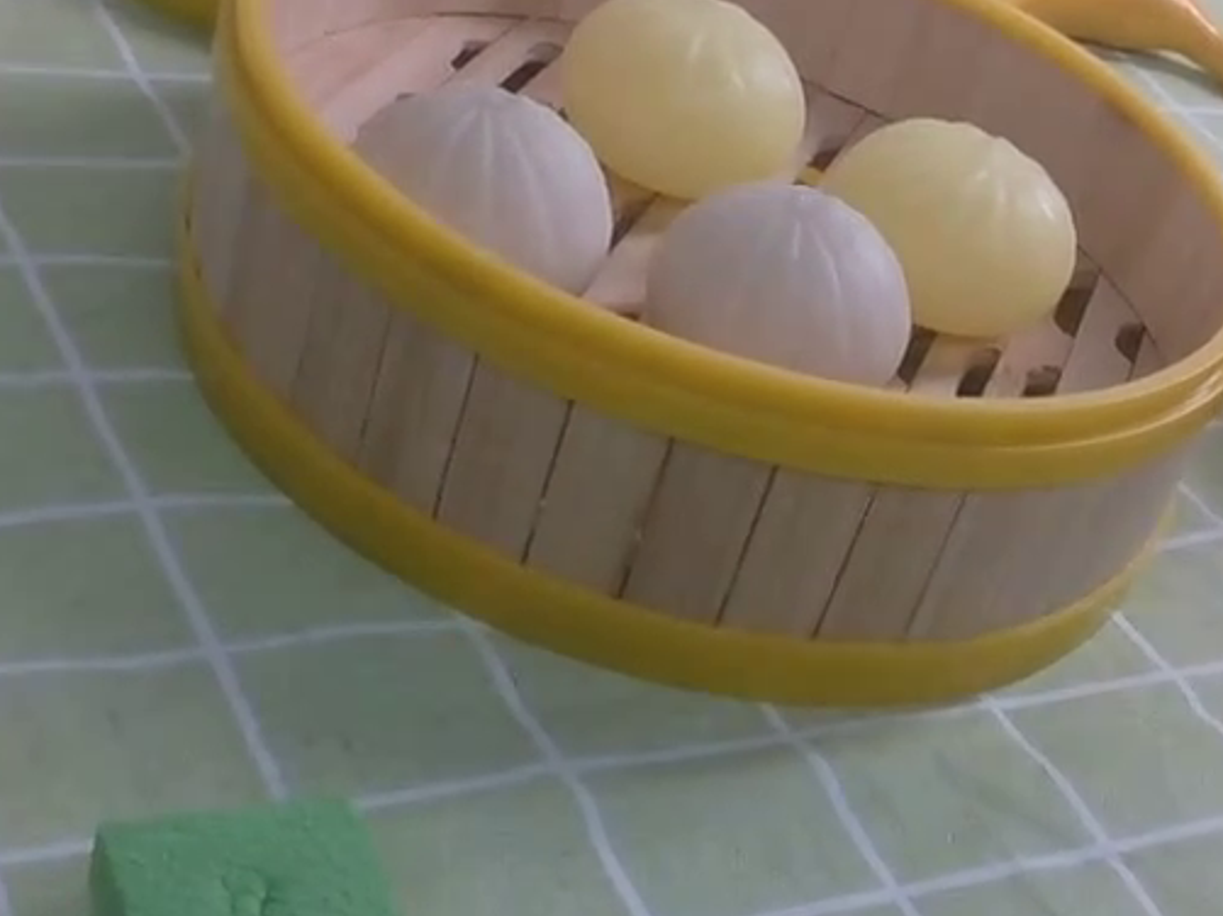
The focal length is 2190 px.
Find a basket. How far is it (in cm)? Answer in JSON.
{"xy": [761, 534], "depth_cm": 37.7}
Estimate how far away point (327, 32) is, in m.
0.470
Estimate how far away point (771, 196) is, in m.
0.419
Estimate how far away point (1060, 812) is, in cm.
39.9
